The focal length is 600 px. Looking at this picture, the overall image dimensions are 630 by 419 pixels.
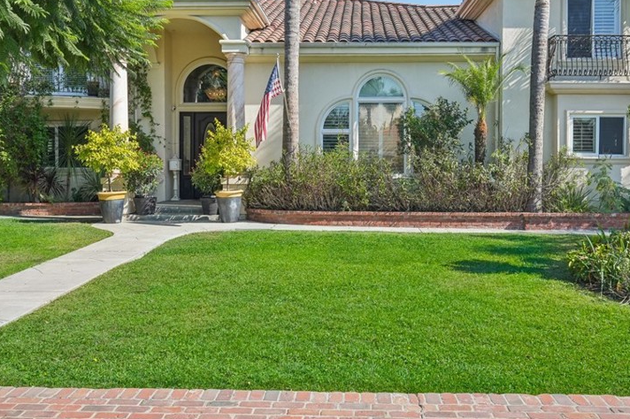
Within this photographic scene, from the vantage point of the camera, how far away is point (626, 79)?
50.1 feet

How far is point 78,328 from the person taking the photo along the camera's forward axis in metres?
6.14

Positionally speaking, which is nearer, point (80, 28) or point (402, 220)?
point (80, 28)

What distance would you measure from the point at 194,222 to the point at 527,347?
1022cm

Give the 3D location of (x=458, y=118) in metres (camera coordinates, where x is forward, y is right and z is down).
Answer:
(15.06, 3.64, -2.30)

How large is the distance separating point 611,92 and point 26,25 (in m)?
13.7

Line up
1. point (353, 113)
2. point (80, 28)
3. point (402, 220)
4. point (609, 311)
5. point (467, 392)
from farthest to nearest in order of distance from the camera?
point (353, 113)
point (402, 220)
point (80, 28)
point (609, 311)
point (467, 392)

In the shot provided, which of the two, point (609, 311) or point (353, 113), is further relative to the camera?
point (353, 113)

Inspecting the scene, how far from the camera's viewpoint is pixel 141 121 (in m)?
16.8

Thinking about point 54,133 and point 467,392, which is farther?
point 54,133

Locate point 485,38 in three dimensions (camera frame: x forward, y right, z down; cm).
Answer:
(1584, 456, -459)

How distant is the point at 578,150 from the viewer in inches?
612

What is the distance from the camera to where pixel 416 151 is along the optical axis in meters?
15.1

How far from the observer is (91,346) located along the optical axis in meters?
5.64

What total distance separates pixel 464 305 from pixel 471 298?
324mm

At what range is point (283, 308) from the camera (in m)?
6.69

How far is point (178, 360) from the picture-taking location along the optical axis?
17.2ft

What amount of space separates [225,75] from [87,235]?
7.37 metres

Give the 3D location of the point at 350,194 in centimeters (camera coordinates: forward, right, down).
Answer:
(1394, 84, -36)

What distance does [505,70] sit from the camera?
1547cm

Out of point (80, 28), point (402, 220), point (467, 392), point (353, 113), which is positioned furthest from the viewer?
point (353, 113)

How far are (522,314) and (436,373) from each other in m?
1.93

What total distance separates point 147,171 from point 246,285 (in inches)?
325
